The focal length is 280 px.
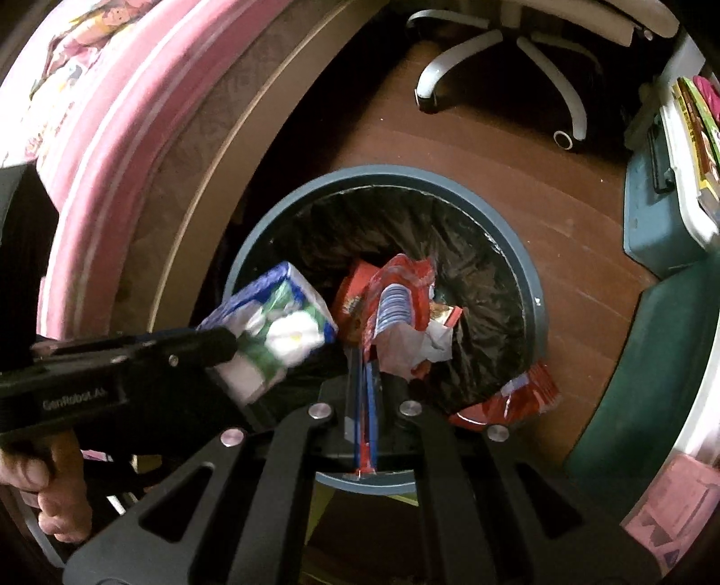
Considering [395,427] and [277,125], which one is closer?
[395,427]

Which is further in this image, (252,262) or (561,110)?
(561,110)

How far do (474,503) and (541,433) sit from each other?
1.785ft

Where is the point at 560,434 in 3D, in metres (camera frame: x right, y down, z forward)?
(0.401, 0.290, 0.392)

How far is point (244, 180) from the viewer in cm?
40.6

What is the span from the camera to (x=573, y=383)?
0.401 m

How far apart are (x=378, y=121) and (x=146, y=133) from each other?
0.494 m

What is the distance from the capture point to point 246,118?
34.6 cm

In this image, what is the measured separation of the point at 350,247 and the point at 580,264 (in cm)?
44.7

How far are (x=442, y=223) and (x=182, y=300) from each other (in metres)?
0.405

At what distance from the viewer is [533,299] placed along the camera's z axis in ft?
0.563

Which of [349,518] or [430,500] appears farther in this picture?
[349,518]

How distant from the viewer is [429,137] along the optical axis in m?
0.522

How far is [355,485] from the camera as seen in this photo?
0.608 feet

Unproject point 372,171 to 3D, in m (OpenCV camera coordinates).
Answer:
(0.009, -0.098, 0.215)

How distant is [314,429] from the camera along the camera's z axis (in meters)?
0.072

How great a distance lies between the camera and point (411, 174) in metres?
0.207
